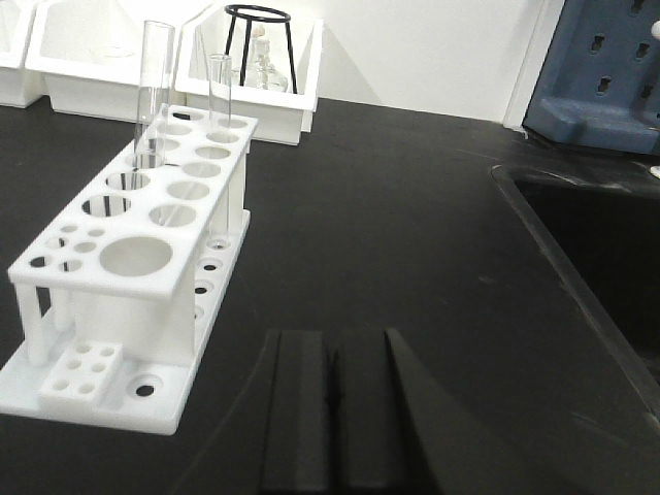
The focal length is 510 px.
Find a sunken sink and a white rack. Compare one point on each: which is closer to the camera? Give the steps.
Sunken sink: at (598, 246), depth ≈ 66.5 cm
White rack: at (135, 278), depth ≈ 22.3 cm
Compare the depths: 22.3 < 66.5
Closer to the camera: white rack
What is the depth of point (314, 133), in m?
0.671
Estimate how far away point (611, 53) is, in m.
0.758
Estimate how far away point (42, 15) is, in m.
0.563
